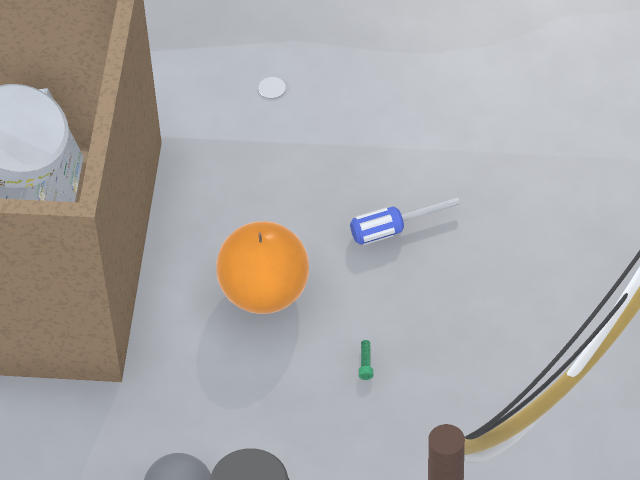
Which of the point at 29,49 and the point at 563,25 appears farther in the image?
the point at 563,25

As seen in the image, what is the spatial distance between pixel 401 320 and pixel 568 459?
193 mm

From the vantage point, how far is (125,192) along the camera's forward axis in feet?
6.64

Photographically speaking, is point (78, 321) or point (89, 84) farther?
point (89, 84)

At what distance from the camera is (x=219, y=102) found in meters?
2.24

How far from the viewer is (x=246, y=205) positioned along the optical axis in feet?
7.11

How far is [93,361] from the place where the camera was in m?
2.04

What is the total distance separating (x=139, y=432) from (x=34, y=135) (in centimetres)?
25.9

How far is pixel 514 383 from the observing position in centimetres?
204.3

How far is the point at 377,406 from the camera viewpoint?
2.03 m

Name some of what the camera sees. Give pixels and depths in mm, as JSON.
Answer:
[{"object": "coin", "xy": [271, 88], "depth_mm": 2247}]

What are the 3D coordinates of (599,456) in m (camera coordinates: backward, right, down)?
(-1.996, 0.225, 0.174)

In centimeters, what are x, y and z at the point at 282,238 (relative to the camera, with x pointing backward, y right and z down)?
(-205.6, -3.1, -0.1)

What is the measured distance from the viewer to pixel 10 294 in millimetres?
1971

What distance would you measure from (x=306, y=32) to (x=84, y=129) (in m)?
0.24

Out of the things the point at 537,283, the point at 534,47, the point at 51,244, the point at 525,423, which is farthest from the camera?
the point at 534,47

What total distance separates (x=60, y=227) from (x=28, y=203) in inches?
1.20

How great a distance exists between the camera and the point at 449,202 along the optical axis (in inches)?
84.33
